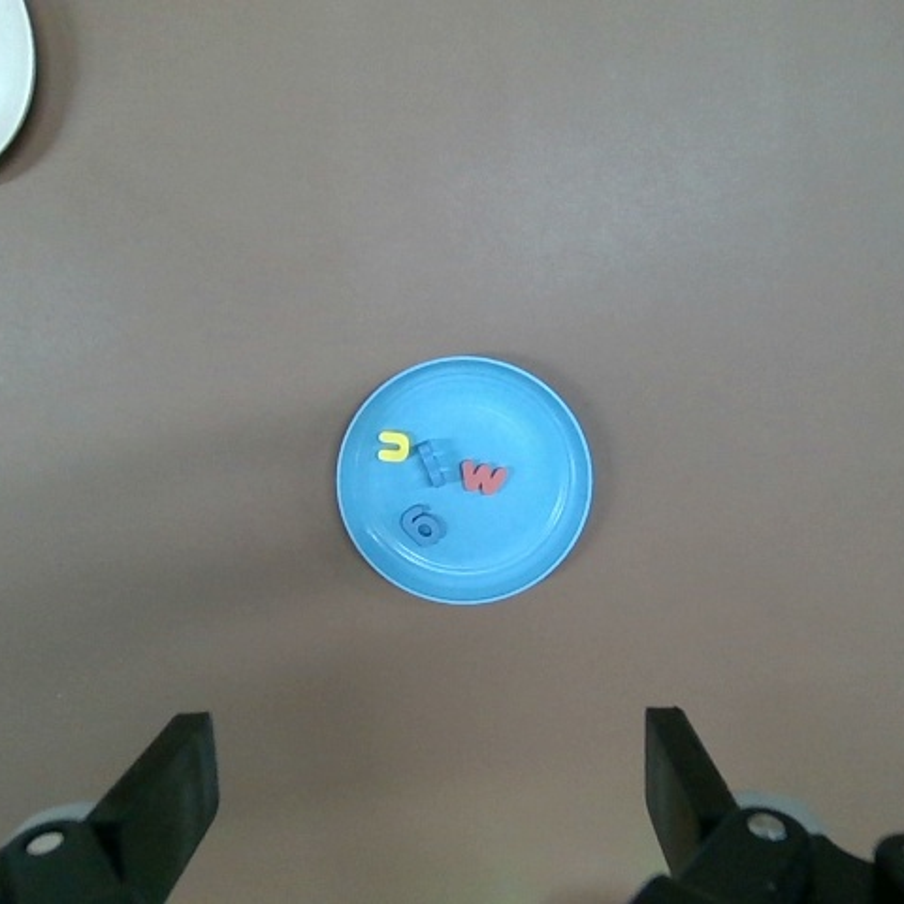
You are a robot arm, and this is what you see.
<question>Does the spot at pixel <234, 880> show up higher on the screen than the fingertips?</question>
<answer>no</answer>
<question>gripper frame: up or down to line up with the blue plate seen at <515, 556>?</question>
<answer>down</answer>
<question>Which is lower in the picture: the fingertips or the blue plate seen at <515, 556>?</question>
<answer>the fingertips</answer>
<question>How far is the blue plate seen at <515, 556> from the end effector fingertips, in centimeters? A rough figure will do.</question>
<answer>43</answer>
